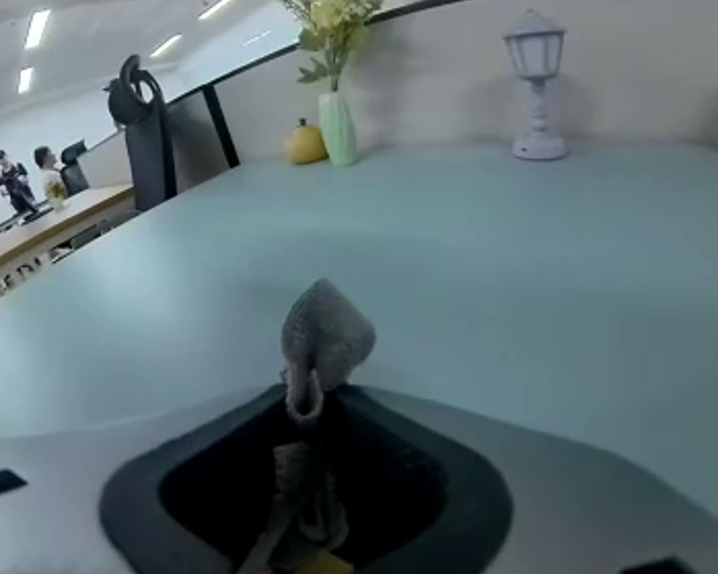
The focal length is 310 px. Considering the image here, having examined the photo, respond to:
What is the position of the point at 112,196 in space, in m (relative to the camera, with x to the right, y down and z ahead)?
(-0.881, -0.294, 0.863)

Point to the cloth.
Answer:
(324, 336)

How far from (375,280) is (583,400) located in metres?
0.144

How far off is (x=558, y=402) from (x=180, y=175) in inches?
43.89

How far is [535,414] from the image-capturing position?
0.125m

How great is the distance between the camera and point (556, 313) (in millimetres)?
165

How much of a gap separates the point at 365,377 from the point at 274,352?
0.059 m

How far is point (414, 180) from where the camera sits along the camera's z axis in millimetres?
365

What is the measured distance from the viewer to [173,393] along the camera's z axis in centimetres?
16.7

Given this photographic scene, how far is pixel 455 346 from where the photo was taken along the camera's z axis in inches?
6.48

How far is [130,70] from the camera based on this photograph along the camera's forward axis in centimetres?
52.1

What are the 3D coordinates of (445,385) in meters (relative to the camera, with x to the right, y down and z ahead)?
(0.041, 0.048, 0.148)

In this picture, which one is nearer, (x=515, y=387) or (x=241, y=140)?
(x=515, y=387)

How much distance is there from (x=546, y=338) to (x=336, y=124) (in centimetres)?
41.8

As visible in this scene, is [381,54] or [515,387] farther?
[381,54]

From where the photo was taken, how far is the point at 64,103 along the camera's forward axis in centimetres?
246.1

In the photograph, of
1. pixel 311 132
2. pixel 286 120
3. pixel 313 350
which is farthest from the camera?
pixel 286 120

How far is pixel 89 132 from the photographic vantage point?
112.07 inches
